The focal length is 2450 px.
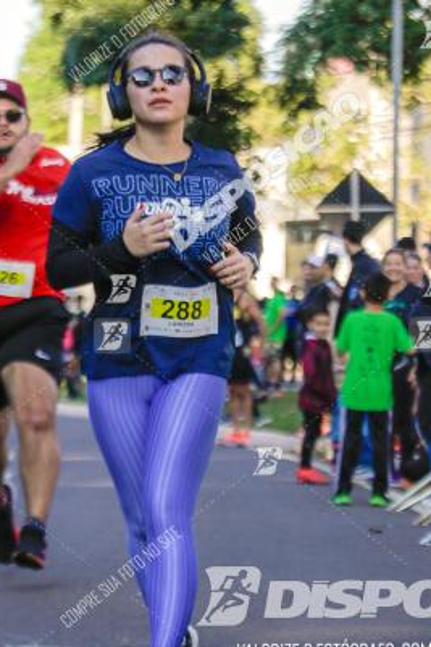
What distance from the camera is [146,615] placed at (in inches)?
388

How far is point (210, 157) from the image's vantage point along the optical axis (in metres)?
7.50

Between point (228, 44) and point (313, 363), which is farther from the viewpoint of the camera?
point (228, 44)

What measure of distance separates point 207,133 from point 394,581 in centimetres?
1925

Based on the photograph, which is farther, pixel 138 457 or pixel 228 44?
pixel 228 44

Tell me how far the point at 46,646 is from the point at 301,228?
56.9 feet

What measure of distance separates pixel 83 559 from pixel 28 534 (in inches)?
100

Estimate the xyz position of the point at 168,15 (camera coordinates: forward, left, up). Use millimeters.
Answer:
(30352, 578, 3802)

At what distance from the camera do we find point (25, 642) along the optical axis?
343 inches

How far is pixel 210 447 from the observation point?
7548mm

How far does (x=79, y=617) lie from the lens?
9618 millimetres

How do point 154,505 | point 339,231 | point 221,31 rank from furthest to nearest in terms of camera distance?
point 221,31 → point 339,231 → point 154,505

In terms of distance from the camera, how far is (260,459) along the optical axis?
20825 millimetres

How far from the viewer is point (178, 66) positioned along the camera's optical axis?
293 inches

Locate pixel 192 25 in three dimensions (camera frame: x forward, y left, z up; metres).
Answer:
(30.70, 0.28, 3.72)

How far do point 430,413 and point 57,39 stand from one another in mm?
16336

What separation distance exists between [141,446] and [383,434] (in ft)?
30.7

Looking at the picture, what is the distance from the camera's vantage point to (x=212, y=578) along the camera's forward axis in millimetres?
11544

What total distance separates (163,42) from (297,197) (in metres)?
36.9

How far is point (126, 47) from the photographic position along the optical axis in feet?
25.0

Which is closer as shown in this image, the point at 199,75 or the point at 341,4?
the point at 199,75

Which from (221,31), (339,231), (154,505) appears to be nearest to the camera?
(154,505)

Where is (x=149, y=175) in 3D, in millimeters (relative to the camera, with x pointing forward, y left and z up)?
(7415, 200, 448)
